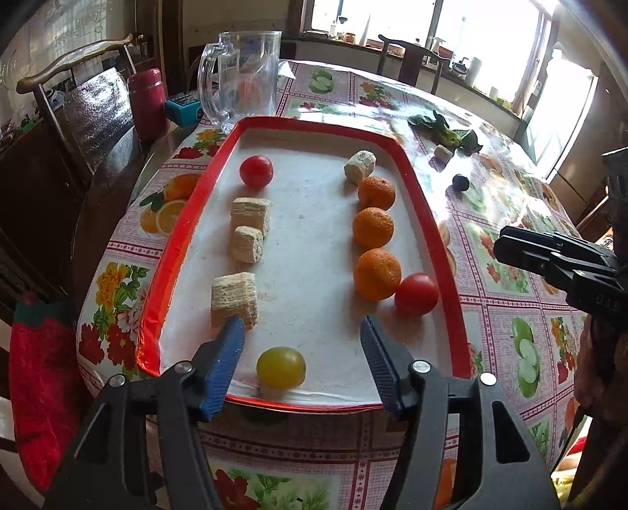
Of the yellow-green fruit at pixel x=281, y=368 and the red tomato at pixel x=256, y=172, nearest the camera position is the yellow-green fruit.
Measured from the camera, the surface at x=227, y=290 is 0.130 m away.
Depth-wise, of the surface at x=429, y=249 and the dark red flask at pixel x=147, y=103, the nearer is the surface at x=429, y=249.
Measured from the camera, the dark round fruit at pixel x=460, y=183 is 0.274 m away.
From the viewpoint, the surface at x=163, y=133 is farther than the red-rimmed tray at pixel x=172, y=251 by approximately 0.190 m.
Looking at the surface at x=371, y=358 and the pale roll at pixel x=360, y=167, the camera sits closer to the surface at x=371, y=358.
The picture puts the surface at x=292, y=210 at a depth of 0.215 m.
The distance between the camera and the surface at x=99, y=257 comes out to 0.192 m.
